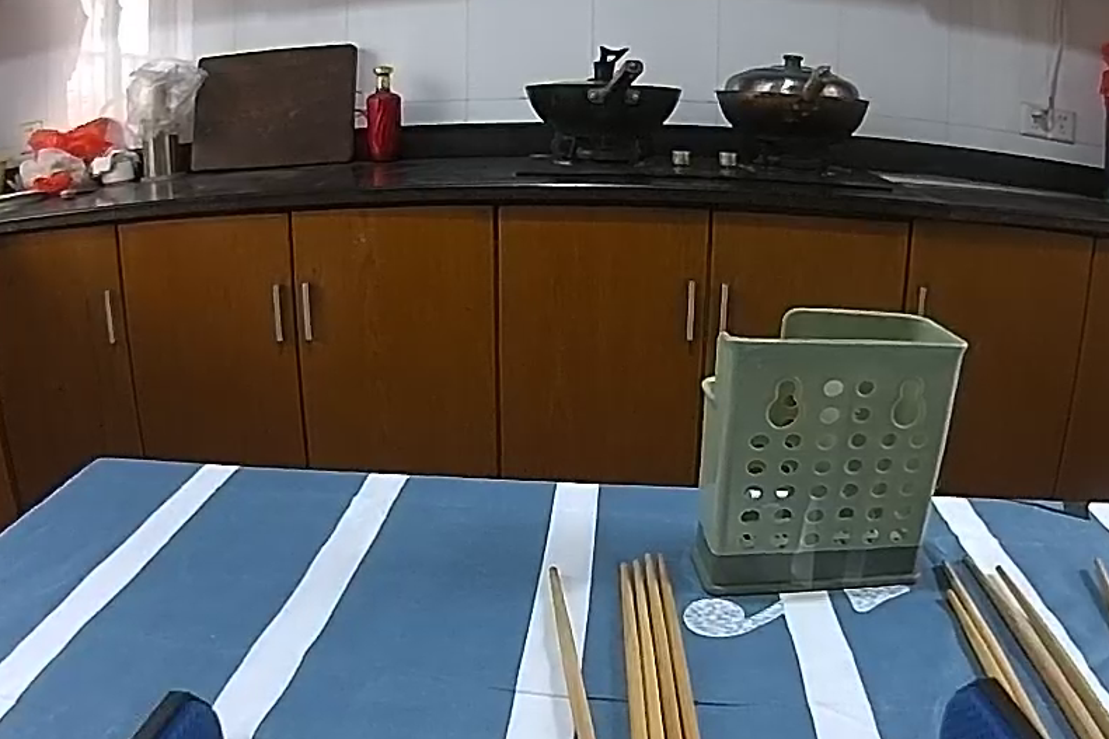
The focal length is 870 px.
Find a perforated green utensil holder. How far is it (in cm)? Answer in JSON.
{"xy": [823, 425], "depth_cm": 43.2}
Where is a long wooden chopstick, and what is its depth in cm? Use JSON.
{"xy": [582, 715], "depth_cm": 36.3}
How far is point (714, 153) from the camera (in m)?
1.784
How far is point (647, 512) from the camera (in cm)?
56.0
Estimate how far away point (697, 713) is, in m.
0.369
